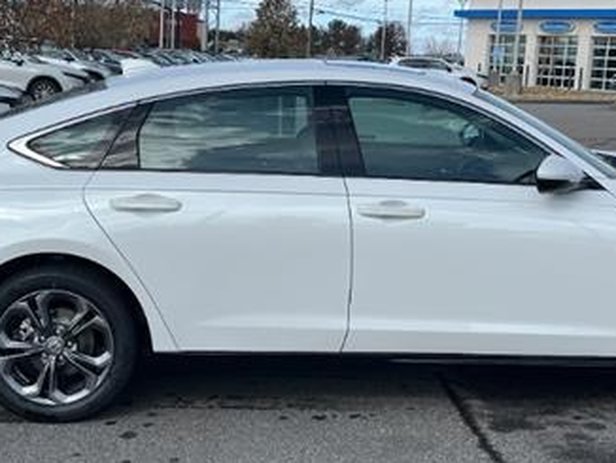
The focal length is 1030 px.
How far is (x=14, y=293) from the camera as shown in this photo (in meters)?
4.53

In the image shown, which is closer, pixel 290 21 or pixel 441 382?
pixel 441 382

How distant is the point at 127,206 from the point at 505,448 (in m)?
1.92

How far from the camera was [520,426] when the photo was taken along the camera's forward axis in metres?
4.63

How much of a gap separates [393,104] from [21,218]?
1.70 m

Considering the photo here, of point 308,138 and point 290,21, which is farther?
point 290,21

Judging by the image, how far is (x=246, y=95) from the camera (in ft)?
15.3

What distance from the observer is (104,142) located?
15.1 feet

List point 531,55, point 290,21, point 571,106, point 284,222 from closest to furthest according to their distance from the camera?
point 284,222, point 571,106, point 531,55, point 290,21

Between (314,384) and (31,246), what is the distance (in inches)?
63.3

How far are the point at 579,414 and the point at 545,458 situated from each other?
60 centimetres

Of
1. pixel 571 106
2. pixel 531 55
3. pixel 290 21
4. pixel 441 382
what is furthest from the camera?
pixel 290 21

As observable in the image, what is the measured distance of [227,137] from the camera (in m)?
4.62

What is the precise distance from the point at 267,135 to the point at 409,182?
67 centimetres

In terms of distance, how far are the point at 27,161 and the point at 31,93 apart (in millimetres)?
21778

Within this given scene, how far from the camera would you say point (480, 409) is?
4.86m

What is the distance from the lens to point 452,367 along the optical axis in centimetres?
504

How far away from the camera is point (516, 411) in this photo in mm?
4828

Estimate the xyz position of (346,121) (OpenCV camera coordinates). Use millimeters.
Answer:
(175, -492, 4624)

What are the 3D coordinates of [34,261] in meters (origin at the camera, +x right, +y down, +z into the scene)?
(-1.19, 0.13, 4.54)

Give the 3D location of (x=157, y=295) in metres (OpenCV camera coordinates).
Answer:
(-0.65, 0.28, 4.51)

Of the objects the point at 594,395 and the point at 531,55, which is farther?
the point at 531,55

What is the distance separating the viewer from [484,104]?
4.68 meters
